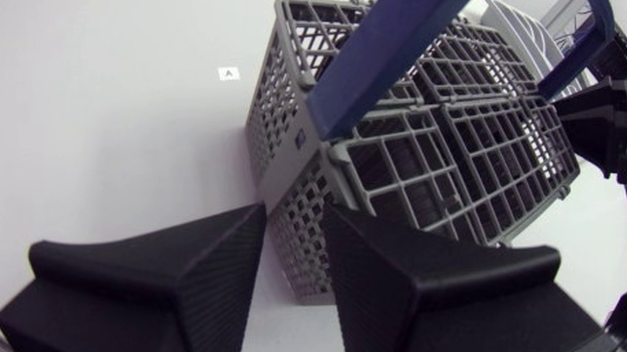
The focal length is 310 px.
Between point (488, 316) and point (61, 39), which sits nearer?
point (488, 316)

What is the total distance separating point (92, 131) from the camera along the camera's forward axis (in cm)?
18.8

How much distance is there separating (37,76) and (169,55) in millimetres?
129

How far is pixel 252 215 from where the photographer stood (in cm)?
9.3

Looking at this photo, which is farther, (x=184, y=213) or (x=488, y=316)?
(x=184, y=213)

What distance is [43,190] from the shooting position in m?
0.157

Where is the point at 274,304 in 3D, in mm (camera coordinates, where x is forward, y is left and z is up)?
(191, 24, -85)

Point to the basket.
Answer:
(446,153)

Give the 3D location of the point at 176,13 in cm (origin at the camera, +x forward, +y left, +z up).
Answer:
(25.9, 13.7, 16.0)

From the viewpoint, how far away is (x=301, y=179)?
134 millimetres

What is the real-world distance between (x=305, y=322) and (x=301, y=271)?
5.3 cm

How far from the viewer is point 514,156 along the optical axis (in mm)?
150

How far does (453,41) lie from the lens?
17.7cm

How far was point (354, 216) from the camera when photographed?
0.283 feet

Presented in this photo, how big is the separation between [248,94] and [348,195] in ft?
0.580

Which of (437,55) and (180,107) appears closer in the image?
(437,55)

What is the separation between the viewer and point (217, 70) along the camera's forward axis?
24.8cm

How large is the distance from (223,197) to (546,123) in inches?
9.68
